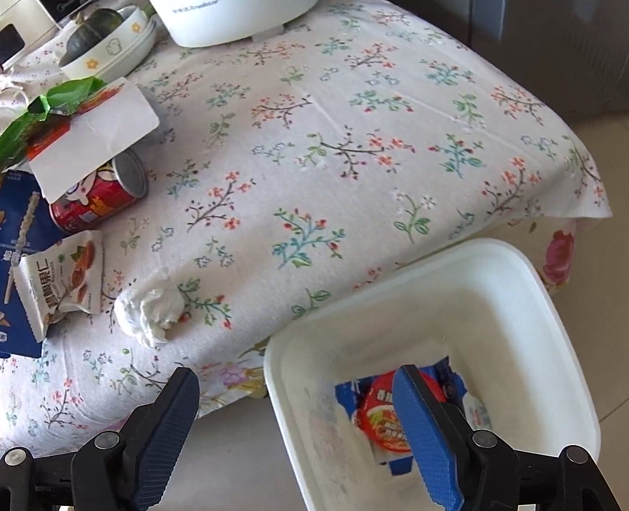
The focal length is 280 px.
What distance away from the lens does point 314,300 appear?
7.67 inches

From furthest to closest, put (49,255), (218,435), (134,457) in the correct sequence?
(218,435), (49,255), (134,457)

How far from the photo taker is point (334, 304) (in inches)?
8.06

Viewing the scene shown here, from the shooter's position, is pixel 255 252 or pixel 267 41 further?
pixel 267 41

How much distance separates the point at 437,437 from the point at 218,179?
0.785 ft

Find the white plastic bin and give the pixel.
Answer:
[549,317]

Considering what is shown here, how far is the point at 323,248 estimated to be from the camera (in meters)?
0.208

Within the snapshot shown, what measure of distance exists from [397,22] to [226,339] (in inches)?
15.40

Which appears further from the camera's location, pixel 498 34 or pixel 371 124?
pixel 498 34

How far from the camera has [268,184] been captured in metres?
0.242

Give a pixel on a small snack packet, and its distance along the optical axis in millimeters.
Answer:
(61, 280), 204 millimeters

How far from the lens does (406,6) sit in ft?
1.509

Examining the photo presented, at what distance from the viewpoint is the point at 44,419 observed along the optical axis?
0.186 meters

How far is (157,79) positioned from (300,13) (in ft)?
0.671

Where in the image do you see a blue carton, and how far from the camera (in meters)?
(345, 393), 0.417 meters

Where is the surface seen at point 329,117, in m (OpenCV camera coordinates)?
(0.014, -0.120, 0.262)

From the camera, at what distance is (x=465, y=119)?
9.42 inches

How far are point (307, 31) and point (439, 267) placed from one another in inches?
12.74

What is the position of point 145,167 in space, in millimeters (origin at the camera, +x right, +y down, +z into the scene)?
(-158, -85, 267)

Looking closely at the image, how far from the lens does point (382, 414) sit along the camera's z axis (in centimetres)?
39.0

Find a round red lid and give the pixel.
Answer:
[382, 421]
